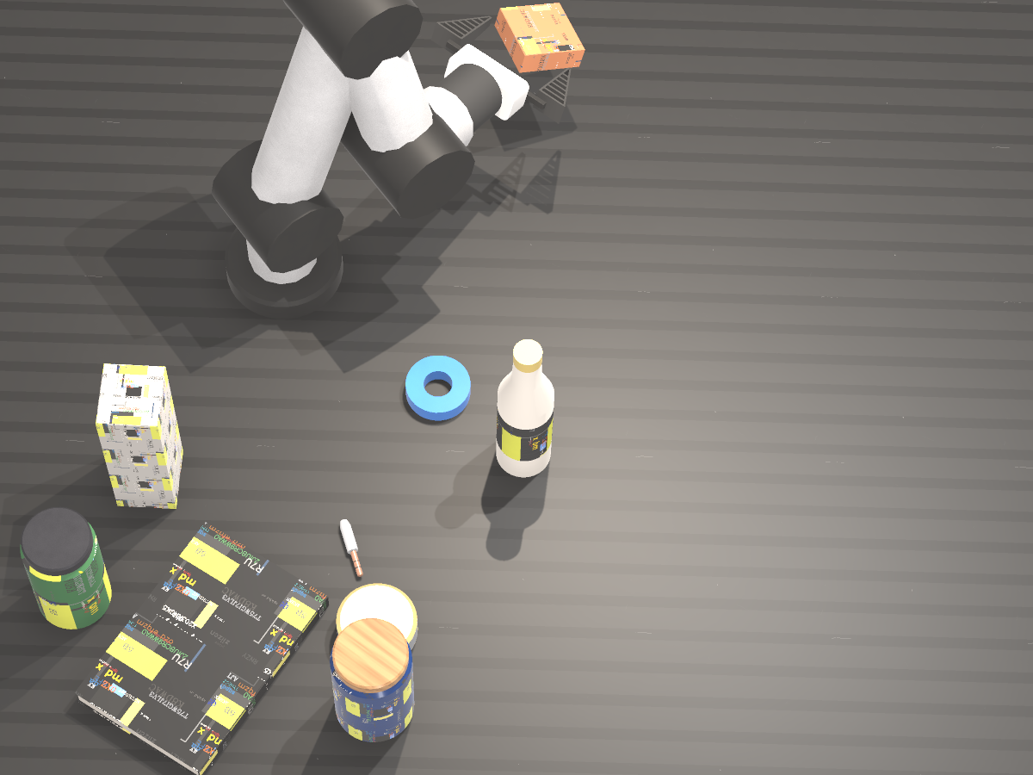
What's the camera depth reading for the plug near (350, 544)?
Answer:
2.86m
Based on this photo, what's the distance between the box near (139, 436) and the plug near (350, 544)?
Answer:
0.27m
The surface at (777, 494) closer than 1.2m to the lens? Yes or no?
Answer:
no
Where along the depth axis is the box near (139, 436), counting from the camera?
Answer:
2.73m
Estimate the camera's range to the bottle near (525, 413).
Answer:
2.78m
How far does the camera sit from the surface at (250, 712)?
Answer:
2.78m
